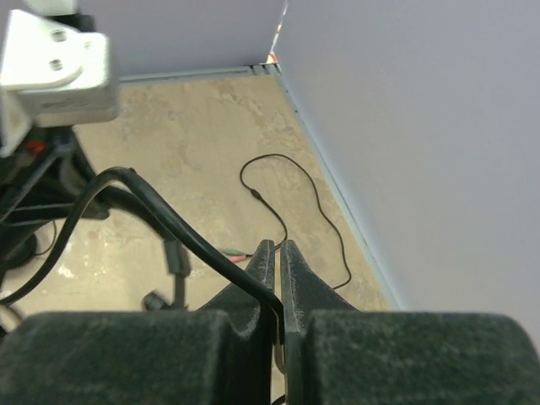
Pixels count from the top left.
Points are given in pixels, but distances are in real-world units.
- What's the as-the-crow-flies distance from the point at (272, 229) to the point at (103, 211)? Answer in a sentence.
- The segment joining the point at (272, 229) and the point at (103, 211) has a length of 34.5 centimeters.
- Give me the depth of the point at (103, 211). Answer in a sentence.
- Along the camera's viewing axis, the point at (103, 211) is 31.1 centimeters out.
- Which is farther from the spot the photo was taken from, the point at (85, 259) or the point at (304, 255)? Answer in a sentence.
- As for the point at (85, 259) and the point at (304, 255), the farther away is the point at (304, 255).
